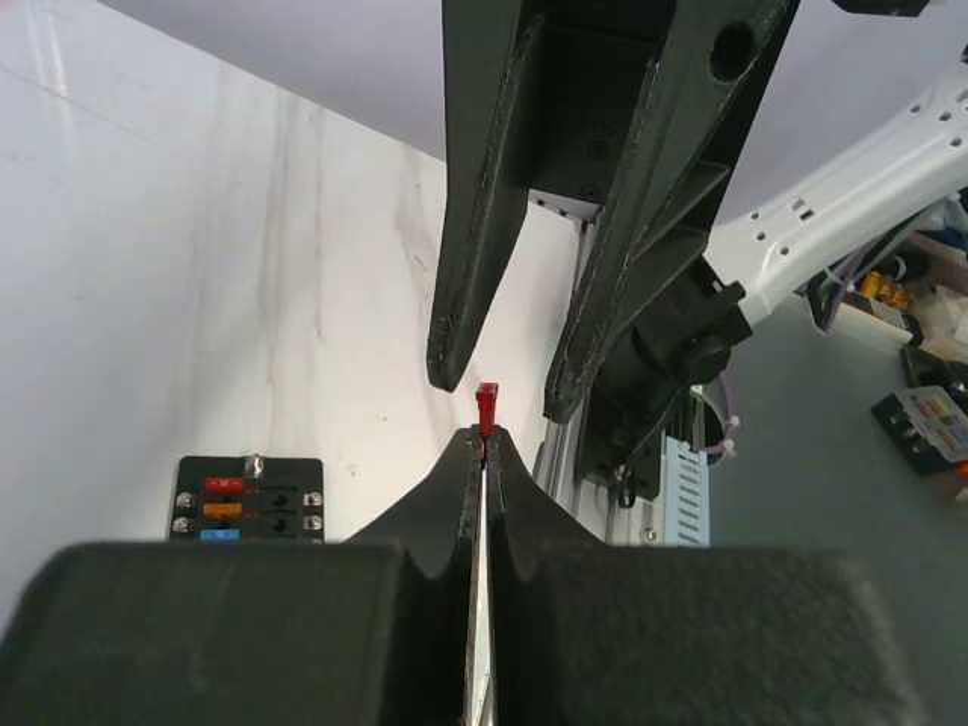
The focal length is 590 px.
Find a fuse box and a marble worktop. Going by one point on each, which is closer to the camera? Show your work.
Fuse box: pixel (250, 499), depth: about 34.1 cm
Marble worktop: pixel (152, 273), depth: about 43.5 cm
Compare the depths: 34.1 < 43.5
Closer: fuse box
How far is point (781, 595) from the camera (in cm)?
3.2
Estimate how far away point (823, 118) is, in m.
0.626
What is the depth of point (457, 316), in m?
0.134
